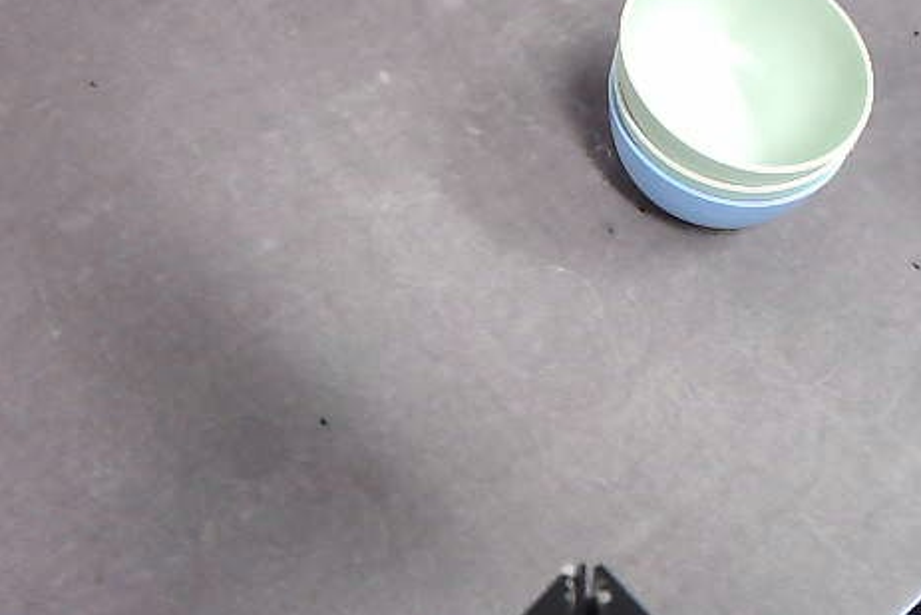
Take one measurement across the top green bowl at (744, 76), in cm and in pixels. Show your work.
Real size ~ 14.0 cm
Edge pixels: (621, 67), (870, 67)
Size in the image = 870 - 621 = 249 px
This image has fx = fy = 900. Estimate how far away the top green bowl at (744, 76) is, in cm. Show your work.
Depth = focal length * real size / size in the image = 900 * 14.0 / 249 = 50.6 cm
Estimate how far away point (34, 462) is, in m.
0.420
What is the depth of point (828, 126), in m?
0.502
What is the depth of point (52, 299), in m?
0.453
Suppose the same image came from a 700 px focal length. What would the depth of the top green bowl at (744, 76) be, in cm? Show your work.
Depth = focal length * real size / size in the image = 700 * 14.0 / 249 = 39.4 cm
